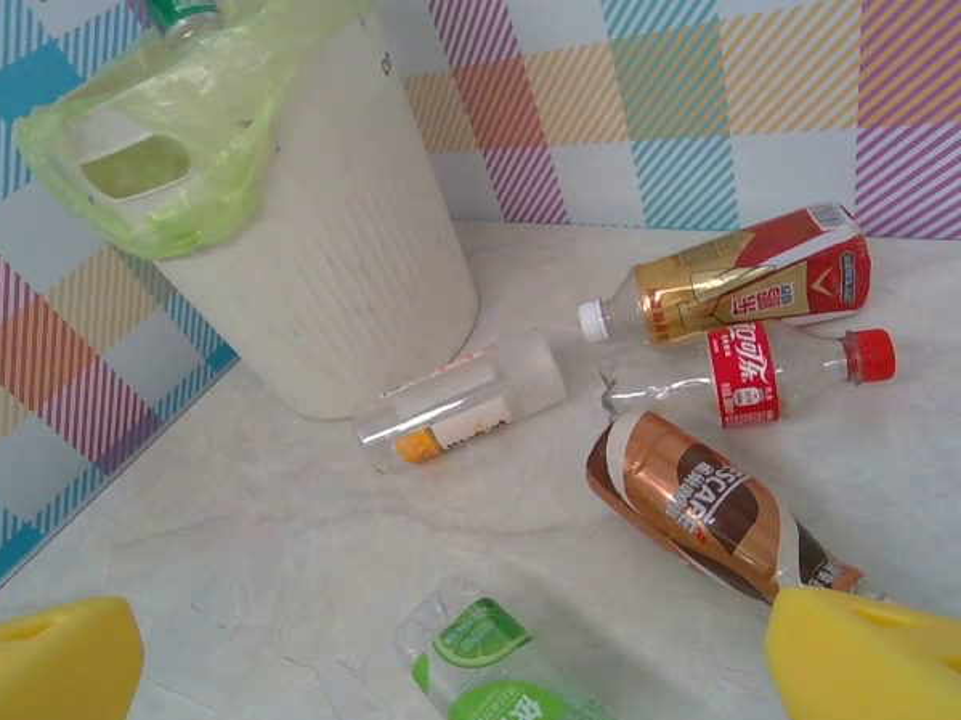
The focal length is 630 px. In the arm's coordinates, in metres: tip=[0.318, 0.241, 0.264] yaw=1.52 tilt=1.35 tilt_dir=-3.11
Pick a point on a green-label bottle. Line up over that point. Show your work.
Green-label bottle: at (512, 704)
Where the gripper would land: below the picture
Gap right in the picture ≈ -0.044 m
Gap up in the picture ≈ 0.072 m
Picture right, in the arm's axes = (cos(yaw), sin(yaw)) = (cos(1.52), sin(1.52)) = (0.051, 0.999)
Picture up, in the arm's axes = (-sin(yaw), cos(yaw)) = (-0.999, 0.051)
Move = gap right × picture right + gap up × picture up = -0.044 × (0.051, 0.999) + 0.072 × (-0.999, 0.051) = (-0.074, -0.040) m
Target = tip + move = (0.318, 0.241) + (-0.074, -0.040) = (0.244, 0.201) m
Length of the move = √((-0.074)² + (-0.040)²) = 0.084 m
Lined up already (within 0.02 m)? 0.084 ≥ 0.02, so no
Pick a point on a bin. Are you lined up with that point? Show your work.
Bin: at (320, 239)
Where the gripper would land: below the picture
Gap right in the picture ≈ -0.121 m
Gap up in the picture ≈ 0.349 m
Picture right, in the arm's axes = (cos(yaw), sin(yaw)) = (cos(1.52), sin(1.52)) = (0.051, 0.999)
Picture up, in the arm's axes = (-sin(yaw), cos(yaw)) = (-0.999, 0.051)
Move = gap right × picture right + gap up × picture up = -0.121 × (0.051, 0.999) + 0.349 × (-0.999, 0.051) = (-0.355, -0.103) m
Target = tip + move = (0.318, 0.241) + (-0.355, -0.103) = (-0.037, 0.138) m
Length of the move = √((-0.355)² + (-0.103)²) = 0.370 m
Lined up (within 0.02 m)? 0.370 ≥ 0.02, so no
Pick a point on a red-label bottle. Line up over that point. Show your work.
Red-label bottle: at (754, 377)
Where the gripper would land: below the picture
Gap right in the picture ≈ 0.114 m
Gap up in the picture ≈ 0.226 m
Picture right, in the arm's axes = (cos(yaw), sin(yaw)) = (cos(1.52), sin(1.52)) = (0.051, 0.999)
Picture up, in the arm's axes = (-sin(yaw), cos(yaw)) = (-0.999, 0.051)
Move = gap right × picture right + gap up × picture up = 0.114 × (0.051, 0.999) + 0.226 × (-0.999, 0.051) = (-0.220, 0.125) m
Target = tip + move = (0.318, 0.241) + (-0.220, 0.125) = (0.098, 0.366) m
Length of the move = √((-0.220)² + 0.125²) = 0.253 m
Lined up already (within 0.02 m)? 0.253 ≥ 0.02, so no
